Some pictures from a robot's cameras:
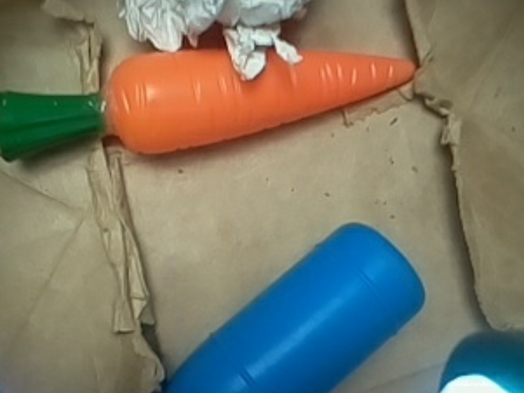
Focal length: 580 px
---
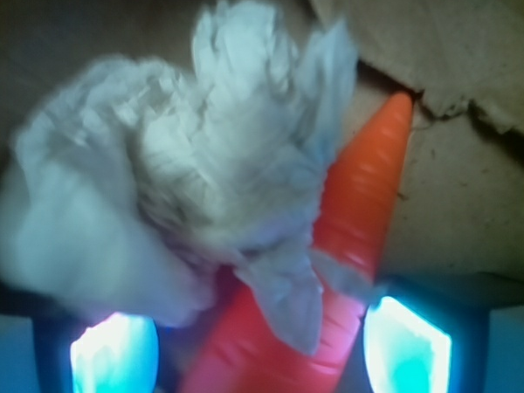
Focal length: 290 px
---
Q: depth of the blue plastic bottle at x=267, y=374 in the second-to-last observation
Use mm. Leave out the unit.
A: 153
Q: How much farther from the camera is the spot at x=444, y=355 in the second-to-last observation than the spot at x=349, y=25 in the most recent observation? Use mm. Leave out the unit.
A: 112
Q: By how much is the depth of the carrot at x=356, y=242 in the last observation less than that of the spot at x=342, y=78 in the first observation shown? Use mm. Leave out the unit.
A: 109
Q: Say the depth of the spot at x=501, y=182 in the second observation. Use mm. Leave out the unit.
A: 82
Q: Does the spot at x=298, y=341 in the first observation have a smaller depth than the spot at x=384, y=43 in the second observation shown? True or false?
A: false
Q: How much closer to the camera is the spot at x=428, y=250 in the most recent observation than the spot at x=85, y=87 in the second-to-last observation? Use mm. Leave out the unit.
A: 86
